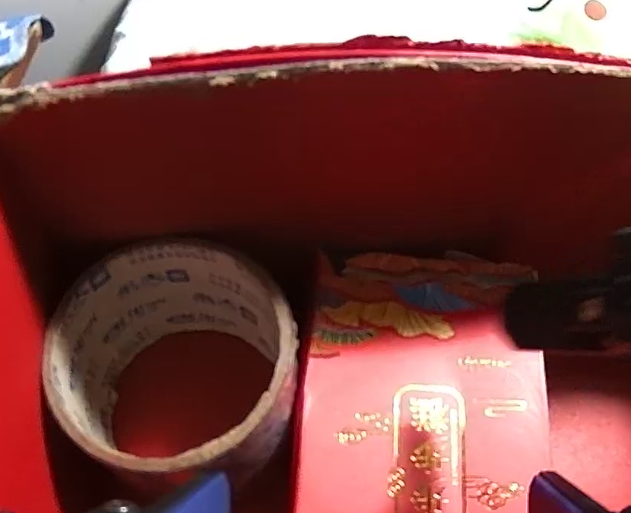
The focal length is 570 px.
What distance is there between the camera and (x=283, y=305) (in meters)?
0.17

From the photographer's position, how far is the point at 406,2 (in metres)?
0.40

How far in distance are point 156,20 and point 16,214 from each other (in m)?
0.29

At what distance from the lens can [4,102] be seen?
134 mm

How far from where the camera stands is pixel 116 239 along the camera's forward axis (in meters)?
0.18

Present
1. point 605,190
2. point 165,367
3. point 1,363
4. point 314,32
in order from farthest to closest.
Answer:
point 314,32 > point 165,367 > point 605,190 > point 1,363

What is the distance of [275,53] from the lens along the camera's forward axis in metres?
0.14

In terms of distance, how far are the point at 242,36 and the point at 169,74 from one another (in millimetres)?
252

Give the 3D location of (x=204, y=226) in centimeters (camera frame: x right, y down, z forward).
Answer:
(-3.7, -1.0, 18.5)

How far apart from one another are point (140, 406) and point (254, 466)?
6.9 centimetres

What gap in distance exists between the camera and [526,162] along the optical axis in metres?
0.17

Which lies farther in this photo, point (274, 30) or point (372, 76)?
point (274, 30)

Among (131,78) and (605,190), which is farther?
(605,190)

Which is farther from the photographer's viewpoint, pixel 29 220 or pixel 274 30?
pixel 274 30

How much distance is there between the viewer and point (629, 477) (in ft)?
0.63

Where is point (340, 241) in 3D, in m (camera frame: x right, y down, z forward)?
(0.009, -0.005, 0.199)

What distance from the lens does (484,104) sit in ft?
0.50

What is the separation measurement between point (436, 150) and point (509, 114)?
25 millimetres

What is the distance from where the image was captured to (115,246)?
0.19 m

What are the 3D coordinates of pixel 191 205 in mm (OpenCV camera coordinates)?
(-39, -17, 176)

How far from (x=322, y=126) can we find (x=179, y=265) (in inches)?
2.91

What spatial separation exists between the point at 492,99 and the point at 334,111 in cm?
4.4

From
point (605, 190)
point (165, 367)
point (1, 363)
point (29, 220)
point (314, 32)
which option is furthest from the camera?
point (314, 32)
